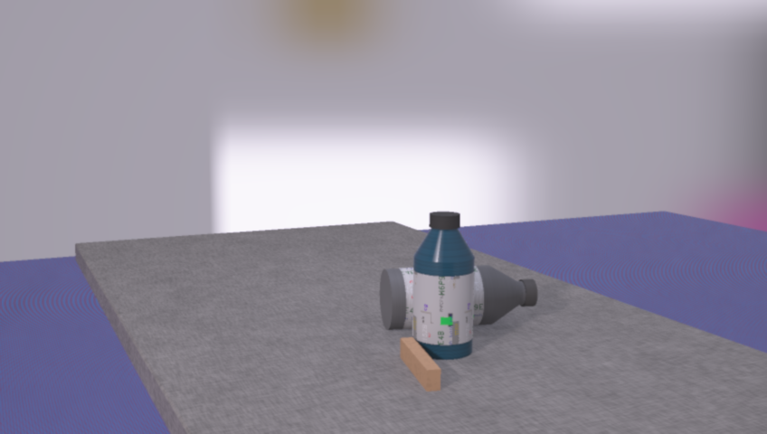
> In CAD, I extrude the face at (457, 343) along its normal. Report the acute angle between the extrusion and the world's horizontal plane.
1°
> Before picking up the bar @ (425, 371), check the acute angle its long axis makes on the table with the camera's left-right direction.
77°
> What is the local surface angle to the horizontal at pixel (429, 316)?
90°
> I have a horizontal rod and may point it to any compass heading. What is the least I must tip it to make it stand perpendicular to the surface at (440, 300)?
0°
